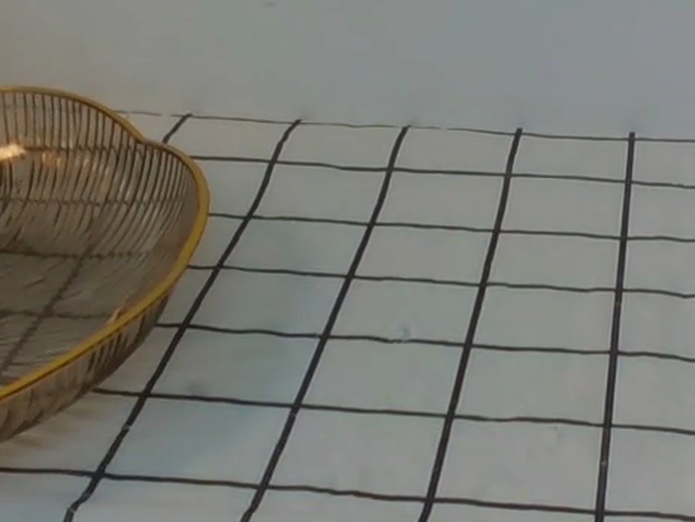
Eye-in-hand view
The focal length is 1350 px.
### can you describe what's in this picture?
a clear, ribbed dish with a gold-coloured rim sits at the left edge, partly cut off. it rests on a white surface with a grid of dark lines, and there's a plain pale grey area behind it. the rest of the surface looks empty.

### Judging from the image, how far is the plate at column 168, row 266 from the surface at column 634, row 286, in m? Digits only.
0.160

### Which of these two is further from the camera: the surface at column 325, row 198, the plate at column 168, row 266?
surface at column 325, row 198

### camera distance: the surface at column 598, row 100 less than the surface at column 473, row 480?
No

### Figure out whether the surface at column 124, row 175 or the surface at column 559, row 477 is nearer the camera.
surface at column 559, row 477

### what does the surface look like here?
it's a white surface with a grid of dark, slightly wavy lines.

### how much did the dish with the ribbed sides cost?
can't tell from the photo

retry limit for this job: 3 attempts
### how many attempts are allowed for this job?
3 attempts

